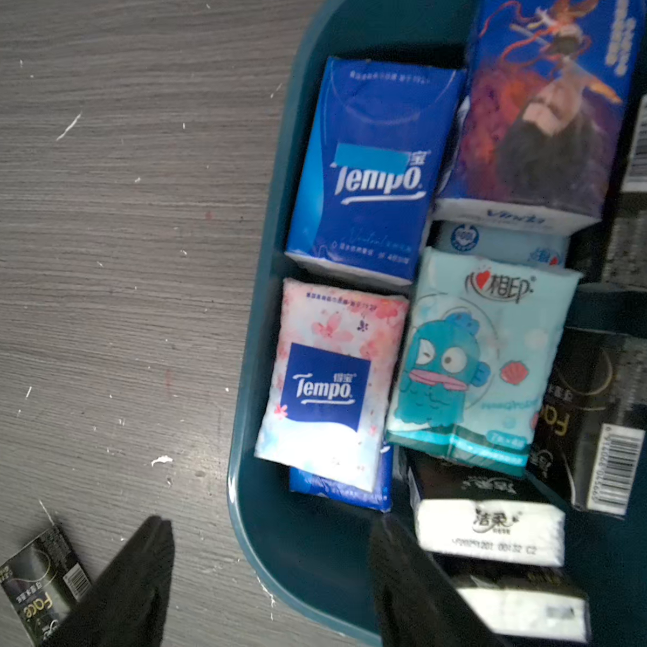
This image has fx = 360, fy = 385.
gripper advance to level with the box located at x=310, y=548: 0.050 m
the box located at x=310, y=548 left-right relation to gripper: right
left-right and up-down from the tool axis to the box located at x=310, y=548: right by 0.014 m, down by 0.081 m
